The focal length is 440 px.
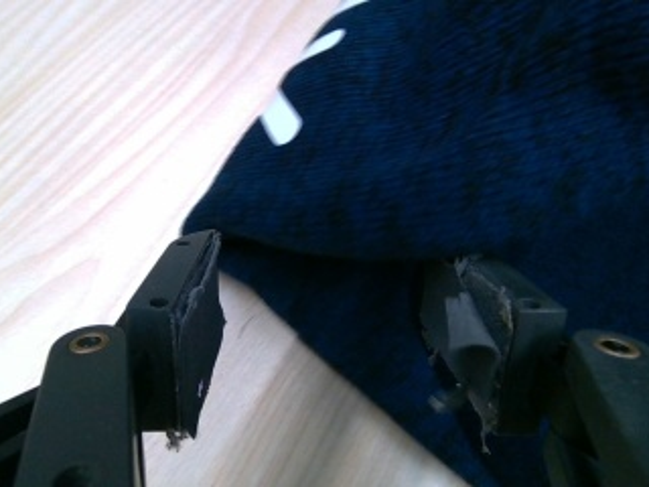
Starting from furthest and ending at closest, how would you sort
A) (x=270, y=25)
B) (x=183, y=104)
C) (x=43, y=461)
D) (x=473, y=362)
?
(x=270, y=25) > (x=183, y=104) > (x=473, y=362) > (x=43, y=461)

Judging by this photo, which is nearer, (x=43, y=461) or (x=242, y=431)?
(x=43, y=461)

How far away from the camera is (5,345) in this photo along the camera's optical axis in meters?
0.134

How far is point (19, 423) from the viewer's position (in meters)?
0.059

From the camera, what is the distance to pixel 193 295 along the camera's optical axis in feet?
0.265

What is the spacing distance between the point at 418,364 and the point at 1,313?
0.445 feet

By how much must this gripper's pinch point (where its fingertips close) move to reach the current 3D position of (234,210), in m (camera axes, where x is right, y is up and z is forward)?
(-0.024, 0.017, 0.005)

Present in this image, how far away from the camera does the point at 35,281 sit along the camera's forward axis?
145 millimetres

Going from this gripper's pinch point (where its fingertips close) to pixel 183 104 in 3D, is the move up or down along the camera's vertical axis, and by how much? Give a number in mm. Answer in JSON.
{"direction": "up", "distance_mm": 68}

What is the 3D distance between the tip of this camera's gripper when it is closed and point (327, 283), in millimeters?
26

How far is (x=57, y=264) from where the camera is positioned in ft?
0.486

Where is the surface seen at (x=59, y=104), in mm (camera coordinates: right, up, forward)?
(-117, 61, 183)

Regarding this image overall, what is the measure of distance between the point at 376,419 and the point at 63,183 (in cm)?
14.3

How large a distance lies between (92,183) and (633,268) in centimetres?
19.4

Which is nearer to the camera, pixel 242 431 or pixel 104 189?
pixel 242 431

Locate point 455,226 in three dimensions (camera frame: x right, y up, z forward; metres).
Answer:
(0.027, 0.004, 0.094)

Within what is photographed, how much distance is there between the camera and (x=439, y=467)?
108 millimetres

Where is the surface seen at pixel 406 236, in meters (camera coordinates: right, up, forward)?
(0.018, 0.002, 0.097)

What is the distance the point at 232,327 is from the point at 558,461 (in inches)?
3.78

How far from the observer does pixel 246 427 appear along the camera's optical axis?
129 millimetres

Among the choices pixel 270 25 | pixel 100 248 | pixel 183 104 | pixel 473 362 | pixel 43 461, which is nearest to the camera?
pixel 43 461

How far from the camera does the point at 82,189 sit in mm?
164

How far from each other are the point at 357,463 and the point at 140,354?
0.271 ft

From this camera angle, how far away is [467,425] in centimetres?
11.0

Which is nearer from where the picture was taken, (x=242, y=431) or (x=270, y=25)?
(x=242, y=431)

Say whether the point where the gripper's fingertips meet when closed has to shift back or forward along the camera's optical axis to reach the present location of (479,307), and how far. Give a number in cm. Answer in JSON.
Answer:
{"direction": "back", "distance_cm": 2.8}

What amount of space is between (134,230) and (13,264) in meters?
0.044
